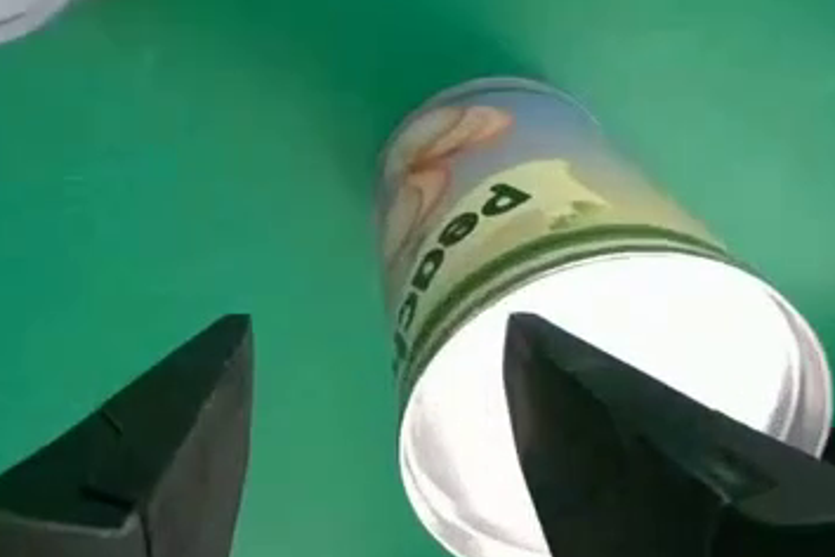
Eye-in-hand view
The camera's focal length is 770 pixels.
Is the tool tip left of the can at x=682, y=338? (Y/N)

Y

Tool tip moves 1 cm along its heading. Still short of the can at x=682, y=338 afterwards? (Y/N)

Y

